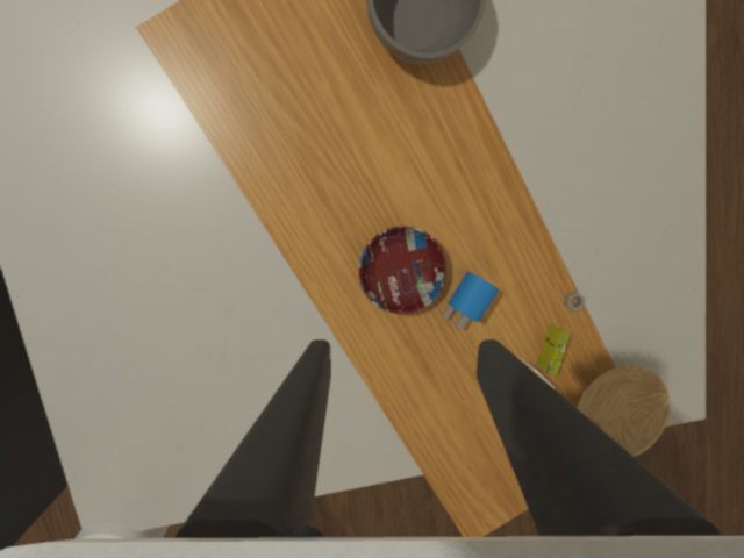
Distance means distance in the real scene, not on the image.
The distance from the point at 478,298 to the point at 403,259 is 0.089 m.
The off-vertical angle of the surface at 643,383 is 46°.
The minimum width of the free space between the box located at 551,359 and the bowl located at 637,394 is 0.035 m.
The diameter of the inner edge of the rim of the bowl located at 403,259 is 0.089 m.
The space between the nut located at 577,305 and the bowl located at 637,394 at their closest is 0.075 m.
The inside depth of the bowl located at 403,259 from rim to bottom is 0.021 m.
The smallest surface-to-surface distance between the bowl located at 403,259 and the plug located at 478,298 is 0.019 m.
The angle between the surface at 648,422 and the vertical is 45°.
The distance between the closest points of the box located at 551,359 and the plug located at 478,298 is 0.089 m.
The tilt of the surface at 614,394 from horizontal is 0°.
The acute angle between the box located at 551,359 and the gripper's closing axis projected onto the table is 76°.
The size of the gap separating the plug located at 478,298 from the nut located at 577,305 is 0.093 m.
